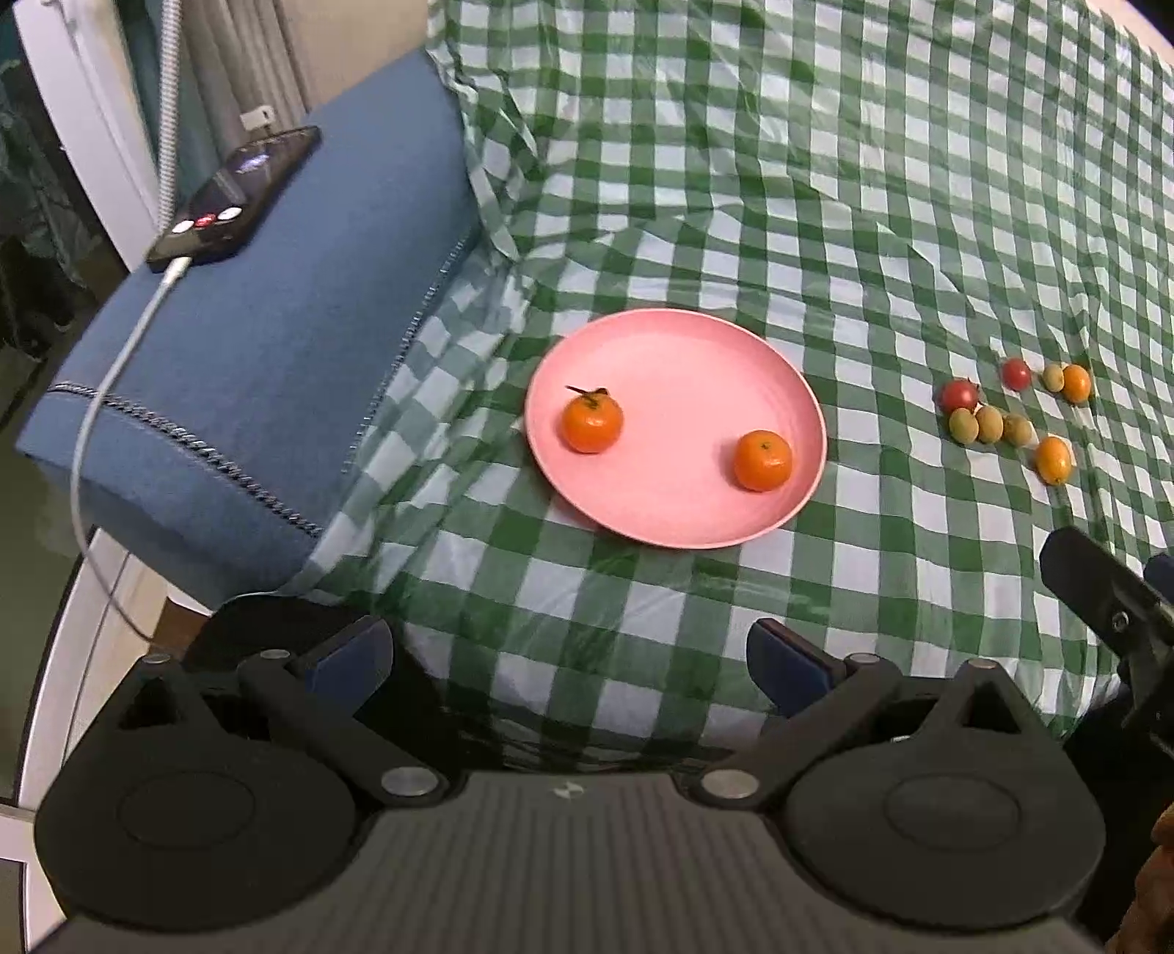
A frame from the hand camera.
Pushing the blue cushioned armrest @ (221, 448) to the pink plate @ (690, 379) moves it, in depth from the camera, farther
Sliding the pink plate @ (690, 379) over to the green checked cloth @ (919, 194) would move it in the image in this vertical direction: up.
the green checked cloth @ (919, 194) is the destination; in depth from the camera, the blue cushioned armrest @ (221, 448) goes farther
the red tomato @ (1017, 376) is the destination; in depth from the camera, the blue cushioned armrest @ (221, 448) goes farther
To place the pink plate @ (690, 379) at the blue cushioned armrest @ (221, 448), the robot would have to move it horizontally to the left in the image.
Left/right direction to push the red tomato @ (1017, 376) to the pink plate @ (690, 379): left.
